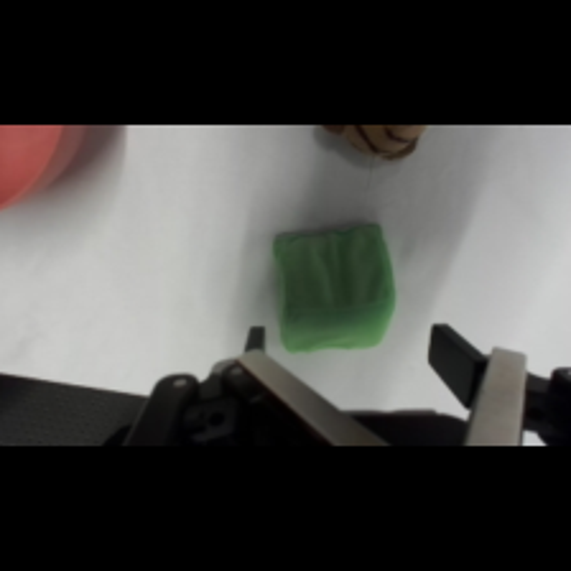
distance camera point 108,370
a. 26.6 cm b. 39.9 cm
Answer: a
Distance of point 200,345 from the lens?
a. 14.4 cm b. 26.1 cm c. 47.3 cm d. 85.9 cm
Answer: b
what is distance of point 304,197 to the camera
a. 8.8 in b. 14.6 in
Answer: a
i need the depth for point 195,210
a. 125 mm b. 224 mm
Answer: b
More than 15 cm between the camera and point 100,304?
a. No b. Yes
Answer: b
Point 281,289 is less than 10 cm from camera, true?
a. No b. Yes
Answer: a
